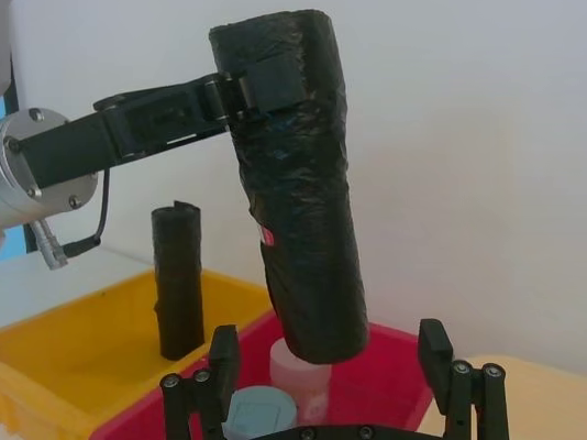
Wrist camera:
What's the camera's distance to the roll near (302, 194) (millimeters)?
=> 176 mm.
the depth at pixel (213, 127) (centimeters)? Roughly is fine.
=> 17 cm.
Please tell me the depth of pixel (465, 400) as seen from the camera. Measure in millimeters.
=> 135 mm.
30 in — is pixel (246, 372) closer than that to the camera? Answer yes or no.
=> Yes.
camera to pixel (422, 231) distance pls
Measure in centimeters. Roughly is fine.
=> 45 cm.
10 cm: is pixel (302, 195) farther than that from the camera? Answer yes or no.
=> Yes.
